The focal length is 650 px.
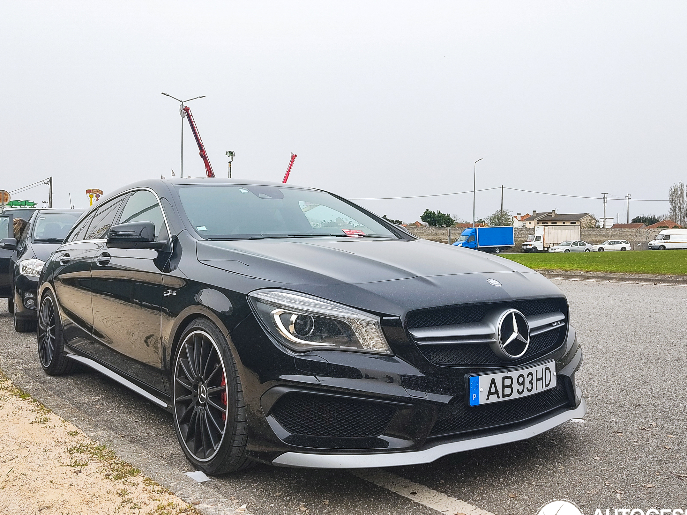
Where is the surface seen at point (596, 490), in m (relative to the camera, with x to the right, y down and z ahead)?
(1.12, 1.04, 2.94)

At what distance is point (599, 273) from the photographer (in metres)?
18.3

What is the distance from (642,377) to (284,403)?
357cm

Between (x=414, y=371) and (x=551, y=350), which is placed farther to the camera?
(x=551, y=350)

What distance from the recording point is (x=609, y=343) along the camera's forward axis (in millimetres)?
6695

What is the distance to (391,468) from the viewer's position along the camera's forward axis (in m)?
3.23

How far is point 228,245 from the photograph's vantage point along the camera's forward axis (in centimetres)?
340

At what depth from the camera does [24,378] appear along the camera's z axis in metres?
5.37

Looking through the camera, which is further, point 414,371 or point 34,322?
point 34,322

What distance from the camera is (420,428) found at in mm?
2704

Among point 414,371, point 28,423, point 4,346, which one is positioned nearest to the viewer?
point 414,371

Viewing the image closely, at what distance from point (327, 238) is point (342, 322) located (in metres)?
1.31

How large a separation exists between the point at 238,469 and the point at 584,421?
2183 millimetres

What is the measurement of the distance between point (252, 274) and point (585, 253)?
144 feet

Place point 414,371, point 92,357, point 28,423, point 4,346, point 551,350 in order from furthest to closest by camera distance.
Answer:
1. point 4,346
2. point 92,357
3. point 28,423
4. point 551,350
5. point 414,371

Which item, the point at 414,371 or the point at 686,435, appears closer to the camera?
the point at 414,371

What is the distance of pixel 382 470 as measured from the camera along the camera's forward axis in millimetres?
3230

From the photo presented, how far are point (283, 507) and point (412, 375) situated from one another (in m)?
0.80

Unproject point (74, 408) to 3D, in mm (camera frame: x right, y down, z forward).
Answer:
(-1858, 1039, 4438)

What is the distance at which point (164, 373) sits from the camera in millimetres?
3543

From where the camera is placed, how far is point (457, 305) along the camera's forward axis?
2851 millimetres

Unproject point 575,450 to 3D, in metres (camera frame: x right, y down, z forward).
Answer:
(1.21, 1.01, 3.46)

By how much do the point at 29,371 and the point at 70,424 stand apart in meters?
2.04
